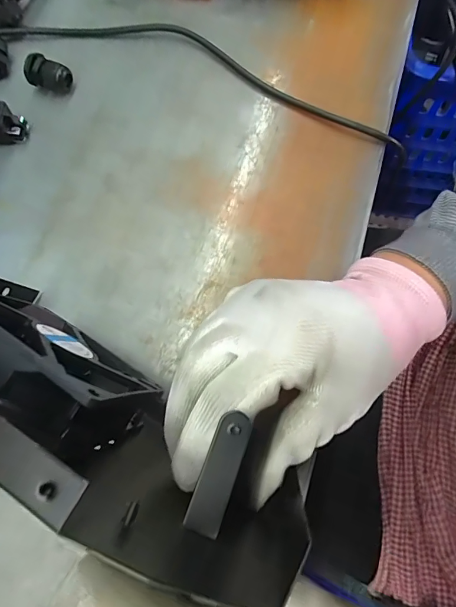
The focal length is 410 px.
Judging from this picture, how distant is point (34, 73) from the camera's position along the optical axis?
12.47 inches

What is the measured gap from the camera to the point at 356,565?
0.447 metres

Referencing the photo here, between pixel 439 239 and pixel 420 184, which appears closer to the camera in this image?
pixel 439 239

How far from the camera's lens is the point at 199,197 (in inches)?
11.89

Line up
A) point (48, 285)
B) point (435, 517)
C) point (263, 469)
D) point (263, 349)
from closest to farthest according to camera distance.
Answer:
1. point (263, 349)
2. point (263, 469)
3. point (48, 285)
4. point (435, 517)

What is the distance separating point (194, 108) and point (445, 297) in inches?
9.41

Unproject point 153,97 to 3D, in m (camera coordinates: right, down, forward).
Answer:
(-0.063, -0.174, 0.327)

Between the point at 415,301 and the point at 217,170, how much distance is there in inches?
7.05

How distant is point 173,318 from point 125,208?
0.092 metres

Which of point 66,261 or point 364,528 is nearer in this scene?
point 66,261

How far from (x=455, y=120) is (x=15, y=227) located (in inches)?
19.34

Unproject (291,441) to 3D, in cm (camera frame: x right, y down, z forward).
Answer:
(2.8, 5.8, 18.2)

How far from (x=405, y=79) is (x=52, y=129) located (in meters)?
0.387

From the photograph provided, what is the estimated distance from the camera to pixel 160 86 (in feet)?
1.070

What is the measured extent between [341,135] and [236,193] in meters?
0.097

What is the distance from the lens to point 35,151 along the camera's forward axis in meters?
0.321

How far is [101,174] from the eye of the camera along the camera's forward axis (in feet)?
1.021

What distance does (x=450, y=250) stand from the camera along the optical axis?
0.731 ft

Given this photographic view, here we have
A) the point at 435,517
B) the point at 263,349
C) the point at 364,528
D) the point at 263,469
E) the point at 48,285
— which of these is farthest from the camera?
the point at 364,528

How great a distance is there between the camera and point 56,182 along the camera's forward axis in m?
0.313

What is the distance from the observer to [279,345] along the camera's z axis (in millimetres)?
160

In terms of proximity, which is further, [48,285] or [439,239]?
[48,285]

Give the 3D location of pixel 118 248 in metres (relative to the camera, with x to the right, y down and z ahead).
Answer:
(-0.079, -0.040, 0.293)
